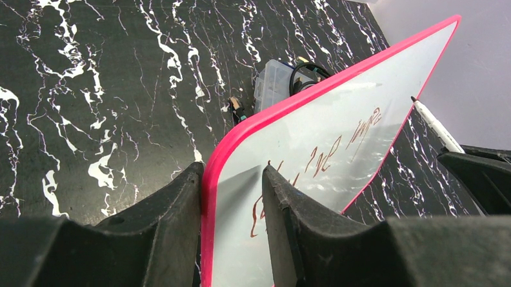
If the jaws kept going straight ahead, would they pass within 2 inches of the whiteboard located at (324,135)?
no
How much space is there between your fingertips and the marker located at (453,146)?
The gap is 26.6 centimeters.
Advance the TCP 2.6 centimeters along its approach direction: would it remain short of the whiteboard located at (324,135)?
yes
